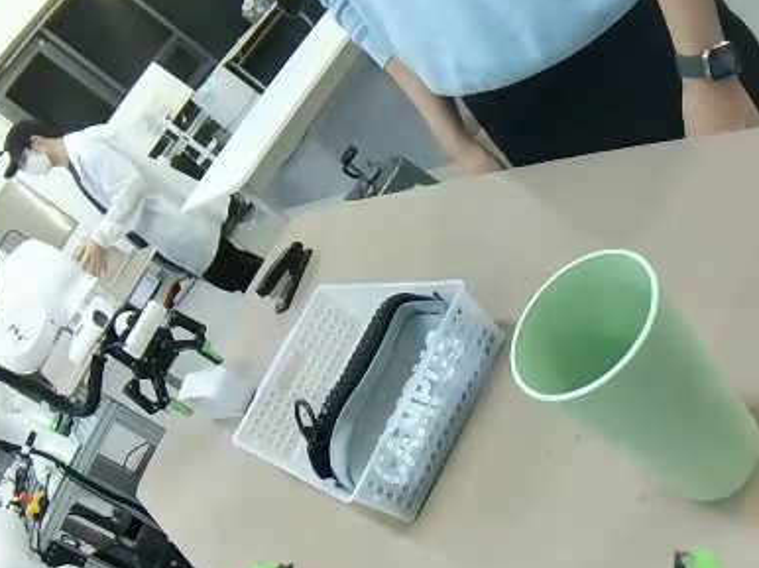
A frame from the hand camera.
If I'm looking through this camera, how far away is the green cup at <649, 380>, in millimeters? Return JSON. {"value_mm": 315}
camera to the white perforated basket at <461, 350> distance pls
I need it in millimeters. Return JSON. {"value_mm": 604}
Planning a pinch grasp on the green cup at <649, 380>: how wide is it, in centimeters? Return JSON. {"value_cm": 7.0}
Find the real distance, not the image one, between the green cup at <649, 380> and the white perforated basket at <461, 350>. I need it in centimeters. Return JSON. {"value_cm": 30.2}
